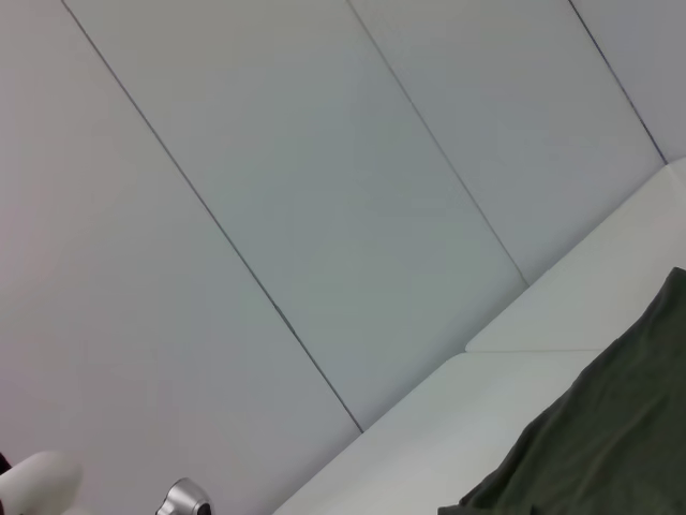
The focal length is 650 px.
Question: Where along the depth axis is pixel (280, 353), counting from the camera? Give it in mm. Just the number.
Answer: 959

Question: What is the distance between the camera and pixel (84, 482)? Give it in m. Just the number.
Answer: 0.857

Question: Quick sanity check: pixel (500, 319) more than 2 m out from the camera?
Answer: No

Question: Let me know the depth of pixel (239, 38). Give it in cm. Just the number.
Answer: 98.4

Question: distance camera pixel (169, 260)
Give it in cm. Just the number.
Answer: 92.2

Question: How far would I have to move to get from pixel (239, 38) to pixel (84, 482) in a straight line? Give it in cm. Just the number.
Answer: 66.3

